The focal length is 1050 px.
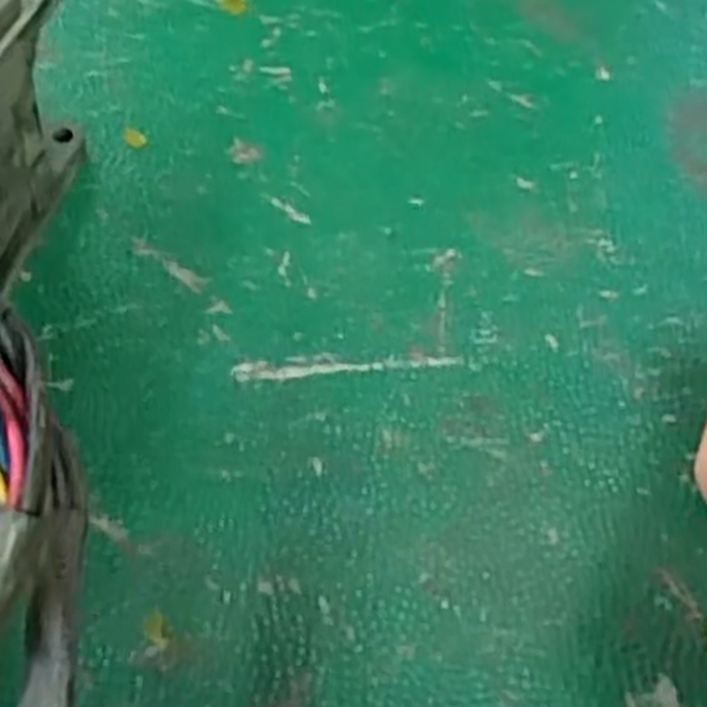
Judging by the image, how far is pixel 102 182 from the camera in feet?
0.640

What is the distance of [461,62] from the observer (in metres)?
0.234

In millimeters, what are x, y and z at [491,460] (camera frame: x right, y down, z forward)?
(21, 16, 161)

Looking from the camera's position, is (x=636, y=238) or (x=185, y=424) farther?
(x=636, y=238)

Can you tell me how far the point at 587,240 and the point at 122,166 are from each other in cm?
9.0

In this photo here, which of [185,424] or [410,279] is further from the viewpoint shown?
[410,279]

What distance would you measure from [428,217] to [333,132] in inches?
1.17

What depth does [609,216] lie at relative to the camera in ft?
0.663

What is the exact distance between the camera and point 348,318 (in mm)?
178

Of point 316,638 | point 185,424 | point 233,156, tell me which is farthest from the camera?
point 233,156

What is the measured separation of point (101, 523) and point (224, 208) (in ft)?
0.230

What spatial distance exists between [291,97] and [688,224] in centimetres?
8.5

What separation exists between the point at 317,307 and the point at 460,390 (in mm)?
29

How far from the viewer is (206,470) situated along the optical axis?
0.508 feet

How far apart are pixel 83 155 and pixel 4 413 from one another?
0.340ft

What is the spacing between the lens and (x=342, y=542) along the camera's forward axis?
14.9 cm

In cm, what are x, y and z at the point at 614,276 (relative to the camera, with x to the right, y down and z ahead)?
(4.8, -1.4, 19.1)

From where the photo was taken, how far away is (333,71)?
226mm

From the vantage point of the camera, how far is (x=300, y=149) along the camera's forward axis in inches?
8.15

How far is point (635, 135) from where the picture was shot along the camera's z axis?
22.2 cm

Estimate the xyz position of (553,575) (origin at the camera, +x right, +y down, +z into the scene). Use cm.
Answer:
(2.8, 3.1, 14.9)

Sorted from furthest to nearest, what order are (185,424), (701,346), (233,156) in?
(233,156) → (701,346) → (185,424)

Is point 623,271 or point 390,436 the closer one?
point 390,436
